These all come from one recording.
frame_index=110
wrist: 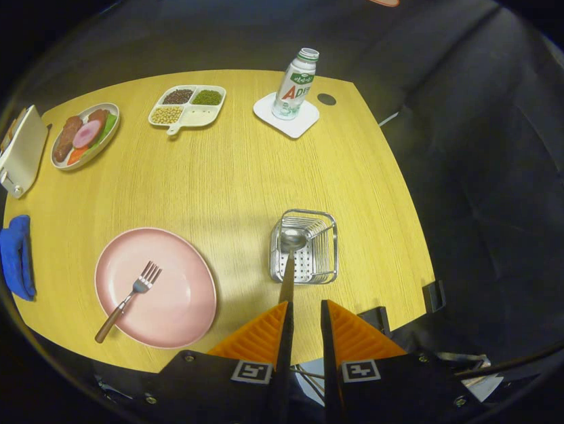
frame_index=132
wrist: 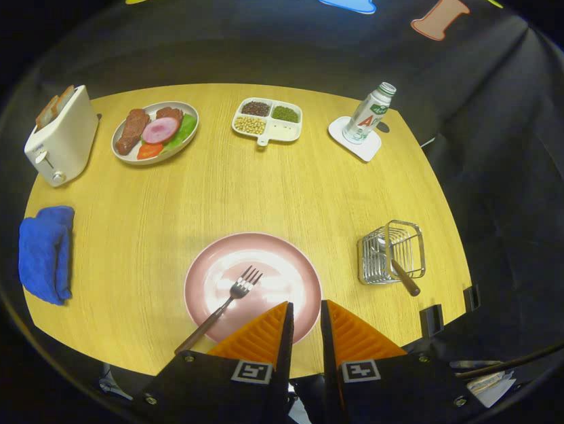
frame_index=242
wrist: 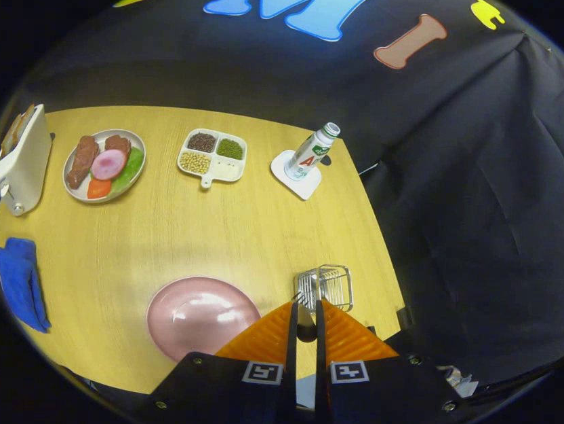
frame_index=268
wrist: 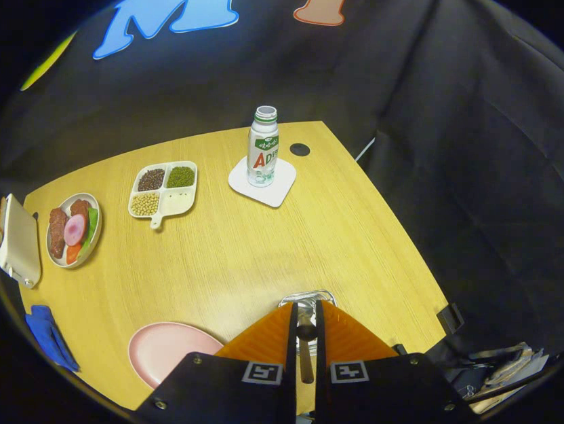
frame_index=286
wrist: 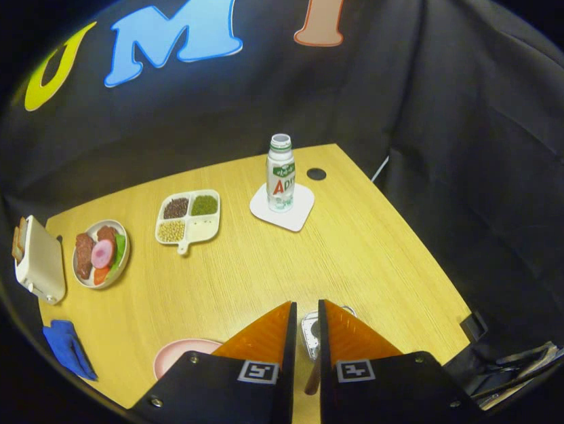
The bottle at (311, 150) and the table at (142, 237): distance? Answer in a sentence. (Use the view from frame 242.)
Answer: From the bottle at (311, 150) to the table at (142, 237) it is 426 millimetres.
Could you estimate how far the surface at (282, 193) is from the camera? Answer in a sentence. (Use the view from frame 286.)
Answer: Relative to the camera, the surface at (282, 193) sits at a depth of 496 millimetres.
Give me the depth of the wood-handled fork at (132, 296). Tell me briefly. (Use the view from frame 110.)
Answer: The depth of the wood-handled fork at (132, 296) is 265 millimetres.
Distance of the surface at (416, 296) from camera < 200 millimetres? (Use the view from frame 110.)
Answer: no
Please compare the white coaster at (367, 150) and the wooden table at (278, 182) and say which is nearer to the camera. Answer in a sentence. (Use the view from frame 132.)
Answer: The nearer to the camera, of the white coaster at (367, 150) and the wooden table at (278, 182), is the wooden table.
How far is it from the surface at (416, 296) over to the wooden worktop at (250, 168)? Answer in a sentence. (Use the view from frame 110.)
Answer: A straight line from the surface at (416, 296) to the wooden worktop at (250, 168) would be 468 millimetres long.
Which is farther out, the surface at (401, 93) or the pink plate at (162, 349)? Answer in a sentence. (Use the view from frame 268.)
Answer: Out of the surface at (401, 93) and the pink plate at (162, 349), the one further from the camera is the surface at (401, 93).
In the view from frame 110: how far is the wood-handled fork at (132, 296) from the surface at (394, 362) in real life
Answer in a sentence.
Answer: Measured point to point, the surface at (394, 362) and the wood-handled fork at (132, 296) are 358 millimetres apart.
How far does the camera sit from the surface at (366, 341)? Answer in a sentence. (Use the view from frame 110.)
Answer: The photo places the surface at (366, 341) at a depth of 85 millimetres.
